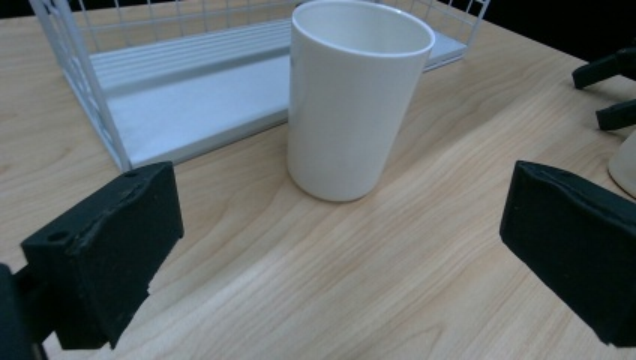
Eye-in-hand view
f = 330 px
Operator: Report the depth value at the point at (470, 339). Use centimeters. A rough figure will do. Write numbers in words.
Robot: sixteen centimetres
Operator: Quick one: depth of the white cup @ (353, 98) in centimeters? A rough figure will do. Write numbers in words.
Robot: fifteen centimetres
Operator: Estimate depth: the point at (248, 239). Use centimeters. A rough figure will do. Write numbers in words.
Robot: nineteen centimetres
